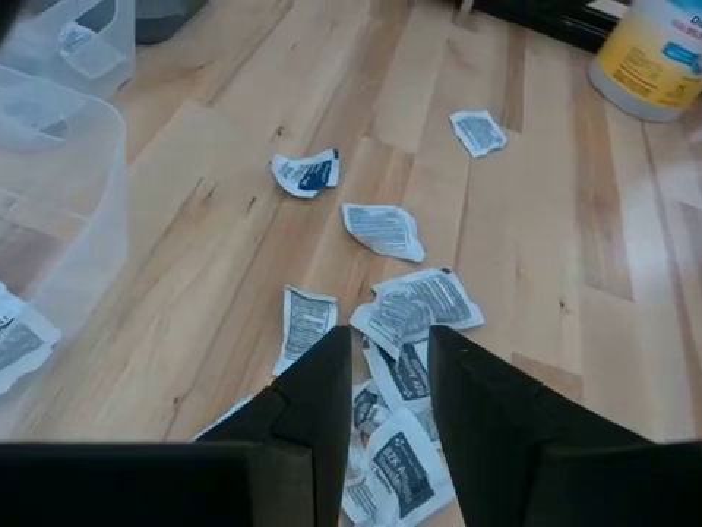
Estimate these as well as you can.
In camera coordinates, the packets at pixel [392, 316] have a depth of 26.3 centimetres.
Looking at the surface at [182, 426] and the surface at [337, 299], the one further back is the surface at [337, 299].
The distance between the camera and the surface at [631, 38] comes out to 45.3 centimetres.
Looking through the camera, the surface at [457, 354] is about 8.8 centimetres away.
